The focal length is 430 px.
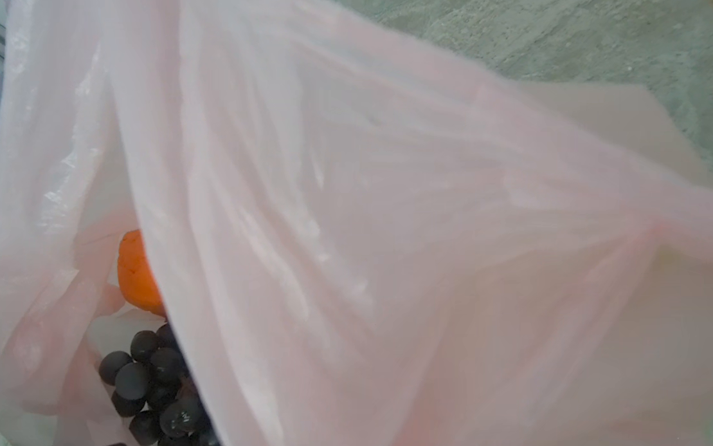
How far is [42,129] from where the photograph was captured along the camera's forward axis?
16.1 centimetres

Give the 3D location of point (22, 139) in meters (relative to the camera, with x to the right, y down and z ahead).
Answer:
(-0.130, -0.030, 0.161)

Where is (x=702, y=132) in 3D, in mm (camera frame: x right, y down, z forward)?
(151, -35, 211)

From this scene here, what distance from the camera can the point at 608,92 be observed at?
23.4cm

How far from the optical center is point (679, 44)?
0.229 meters

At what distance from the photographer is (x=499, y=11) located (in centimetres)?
27.8

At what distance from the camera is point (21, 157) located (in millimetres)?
164

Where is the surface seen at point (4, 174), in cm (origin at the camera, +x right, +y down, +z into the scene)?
(-14.2, -1.8, 16.5)

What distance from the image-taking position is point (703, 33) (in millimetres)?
226

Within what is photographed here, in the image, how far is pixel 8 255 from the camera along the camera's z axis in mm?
178

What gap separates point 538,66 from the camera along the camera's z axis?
255 mm

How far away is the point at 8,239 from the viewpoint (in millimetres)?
176
